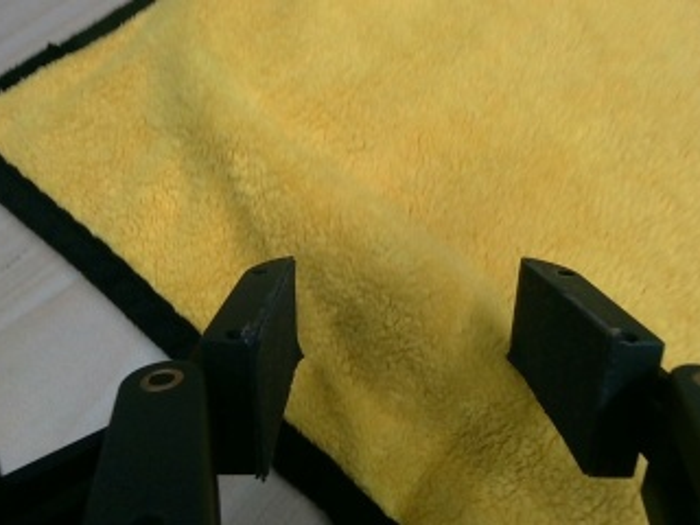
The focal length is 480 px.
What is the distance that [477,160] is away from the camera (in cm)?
15.0

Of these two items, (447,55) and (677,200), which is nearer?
(677,200)

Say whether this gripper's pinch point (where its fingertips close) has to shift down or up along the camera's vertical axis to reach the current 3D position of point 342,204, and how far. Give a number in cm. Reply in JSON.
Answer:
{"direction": "up", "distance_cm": 2.4}

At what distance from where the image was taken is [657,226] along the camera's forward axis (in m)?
0.138

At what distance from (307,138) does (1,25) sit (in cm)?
14.0

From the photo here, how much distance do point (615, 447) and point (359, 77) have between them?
0.458 ft

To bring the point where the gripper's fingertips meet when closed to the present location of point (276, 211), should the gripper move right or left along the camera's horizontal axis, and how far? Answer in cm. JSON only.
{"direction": "left", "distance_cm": 3.4}

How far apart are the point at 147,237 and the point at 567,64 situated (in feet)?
0.504

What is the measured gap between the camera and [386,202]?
0.466ft

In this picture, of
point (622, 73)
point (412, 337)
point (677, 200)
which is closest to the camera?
point (412, 337)

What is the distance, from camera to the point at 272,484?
0.110 metres

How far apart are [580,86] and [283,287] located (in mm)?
136

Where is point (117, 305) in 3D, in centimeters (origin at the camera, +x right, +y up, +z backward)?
(-6.4, -1.2, -13.2)

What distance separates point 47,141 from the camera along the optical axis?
0.160 m

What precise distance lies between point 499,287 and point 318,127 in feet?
0.259

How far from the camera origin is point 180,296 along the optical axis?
13.2 centimetres

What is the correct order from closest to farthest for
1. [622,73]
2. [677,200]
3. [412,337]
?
[412,337]
[677,200]
[622,73]

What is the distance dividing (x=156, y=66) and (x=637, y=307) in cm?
17.6

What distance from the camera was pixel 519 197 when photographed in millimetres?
143

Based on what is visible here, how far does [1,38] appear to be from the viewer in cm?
18.7

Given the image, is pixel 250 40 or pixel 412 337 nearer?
pixel 412 337

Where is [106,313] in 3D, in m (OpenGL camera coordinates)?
(-0.066, -0.014, -0.131)

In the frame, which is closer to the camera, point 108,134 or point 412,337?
point 412,337

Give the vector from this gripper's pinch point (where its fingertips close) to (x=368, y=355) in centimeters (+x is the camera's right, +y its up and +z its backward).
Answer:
(-0.8, -1.6, -0.9)

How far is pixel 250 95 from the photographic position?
16.4 centimetres

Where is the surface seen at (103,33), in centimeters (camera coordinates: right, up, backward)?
(-9.4, 8.8, -18.4)

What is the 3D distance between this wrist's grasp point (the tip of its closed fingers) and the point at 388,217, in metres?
0.032
